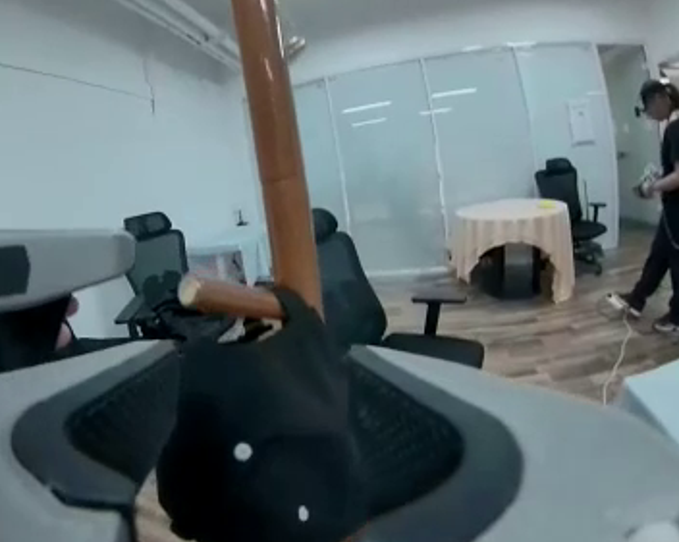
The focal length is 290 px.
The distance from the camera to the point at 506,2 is 2.3 m.
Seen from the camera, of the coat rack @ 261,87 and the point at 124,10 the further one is the point at 124,10.
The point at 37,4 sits 0.6 m from the camera.
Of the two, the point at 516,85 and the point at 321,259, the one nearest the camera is the point at 321,259.
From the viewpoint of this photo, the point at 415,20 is 2.4 m away.
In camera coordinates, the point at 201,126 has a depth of 2.5 m.
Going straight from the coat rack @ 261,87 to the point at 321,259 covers 1.2 m.
